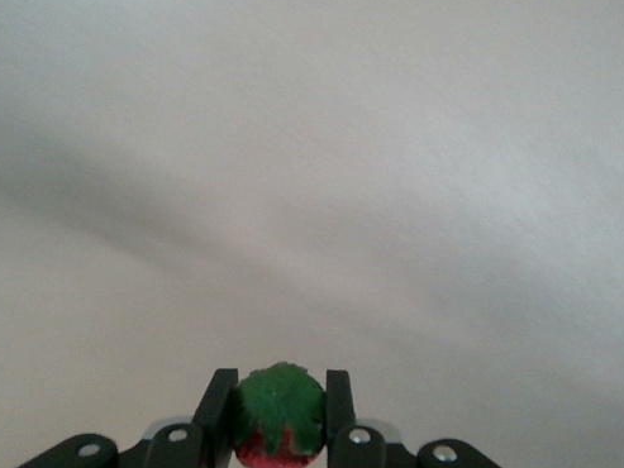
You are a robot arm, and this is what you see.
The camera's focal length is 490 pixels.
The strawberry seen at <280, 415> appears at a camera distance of 0.135m.
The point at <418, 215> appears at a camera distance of 0.307m.
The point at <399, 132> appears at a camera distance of 0.292m.
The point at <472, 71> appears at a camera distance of 0.286m.
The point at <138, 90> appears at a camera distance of 0.273m.
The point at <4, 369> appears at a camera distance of 0.309m.
